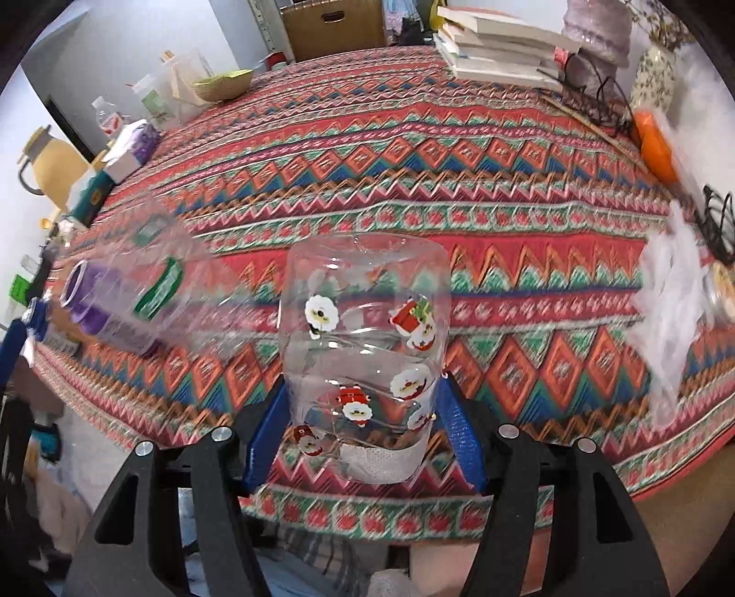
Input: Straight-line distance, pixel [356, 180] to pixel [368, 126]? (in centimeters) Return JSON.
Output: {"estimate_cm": 9.8}
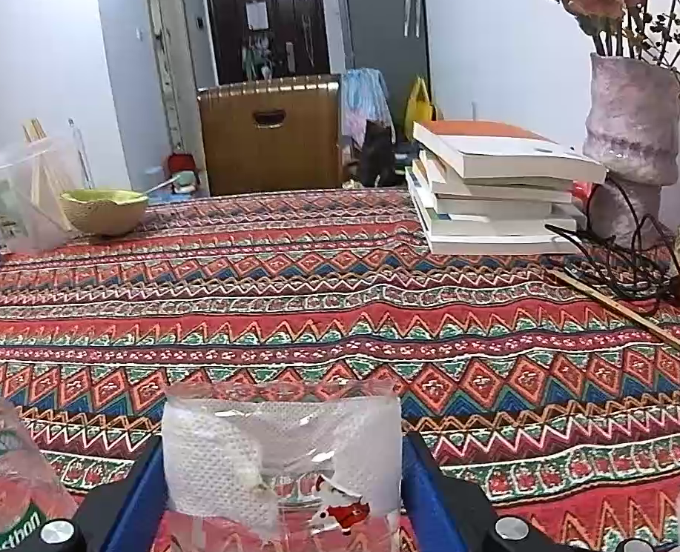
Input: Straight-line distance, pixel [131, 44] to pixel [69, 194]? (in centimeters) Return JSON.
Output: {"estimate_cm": 273.1}
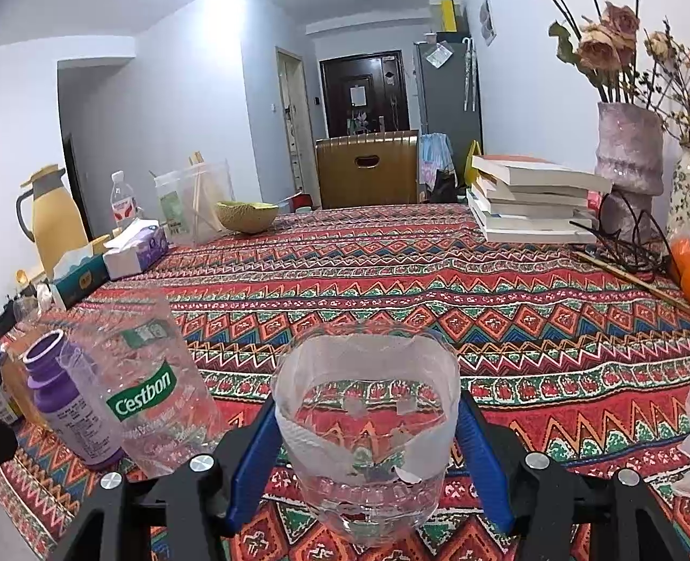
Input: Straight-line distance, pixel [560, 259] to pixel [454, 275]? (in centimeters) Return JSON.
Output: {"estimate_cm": 15.6}
